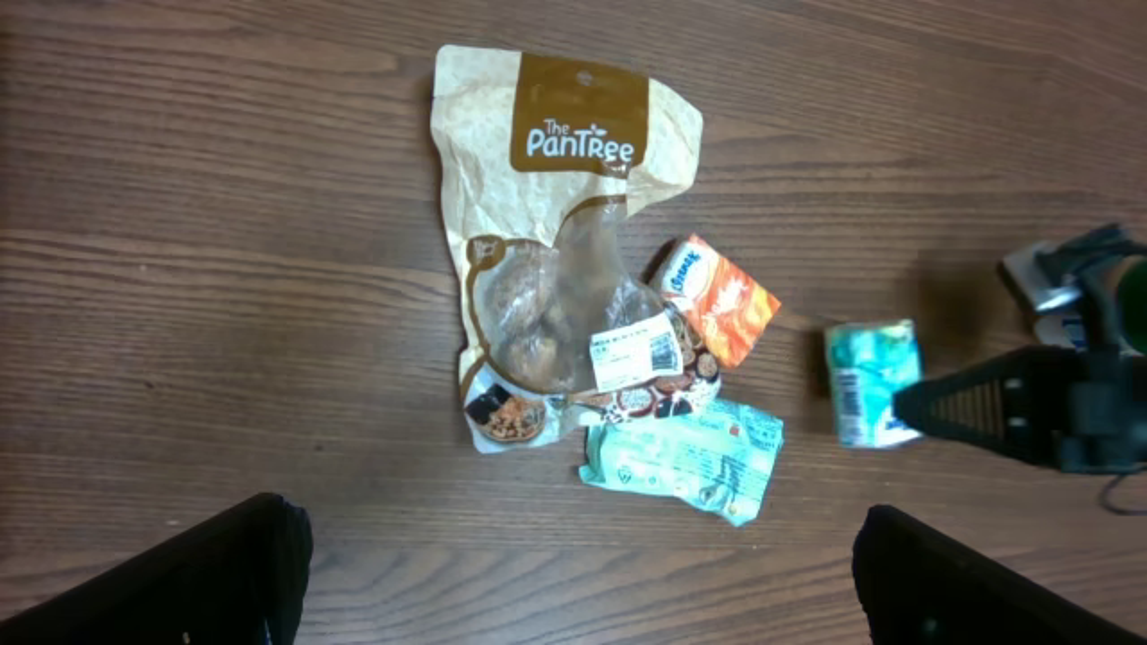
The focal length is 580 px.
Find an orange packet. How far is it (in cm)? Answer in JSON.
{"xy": [726, 305], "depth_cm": 35.1}
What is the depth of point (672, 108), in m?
0.310
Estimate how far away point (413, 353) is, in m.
0.333
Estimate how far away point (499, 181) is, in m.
0.297
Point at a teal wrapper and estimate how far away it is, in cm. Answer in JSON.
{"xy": [873, 352], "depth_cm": 35.0}
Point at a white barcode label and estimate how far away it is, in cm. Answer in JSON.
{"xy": [635, 352], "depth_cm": 30.9}
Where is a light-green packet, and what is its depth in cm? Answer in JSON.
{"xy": [694, 457], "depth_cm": 34.5}
